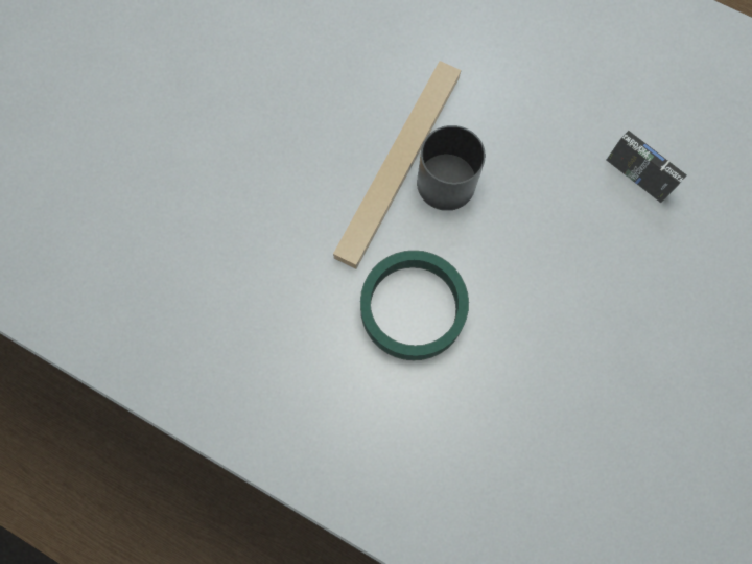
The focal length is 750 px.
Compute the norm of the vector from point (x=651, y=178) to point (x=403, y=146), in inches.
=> 8.9
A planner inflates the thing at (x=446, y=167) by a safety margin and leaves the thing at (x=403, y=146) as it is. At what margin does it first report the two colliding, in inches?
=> 0.3
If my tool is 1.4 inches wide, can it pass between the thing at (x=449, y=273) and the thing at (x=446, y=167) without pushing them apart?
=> yes
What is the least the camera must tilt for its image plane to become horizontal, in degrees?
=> 16
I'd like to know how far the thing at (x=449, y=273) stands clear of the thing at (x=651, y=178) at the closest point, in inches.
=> 7.4
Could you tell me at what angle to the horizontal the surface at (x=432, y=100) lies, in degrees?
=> 0
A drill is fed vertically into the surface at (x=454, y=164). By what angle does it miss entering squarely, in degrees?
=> 0
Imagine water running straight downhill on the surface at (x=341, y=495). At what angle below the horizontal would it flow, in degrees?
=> 0
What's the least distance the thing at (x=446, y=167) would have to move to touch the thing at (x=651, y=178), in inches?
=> 5.0
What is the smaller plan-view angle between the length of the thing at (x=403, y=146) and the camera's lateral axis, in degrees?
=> 63
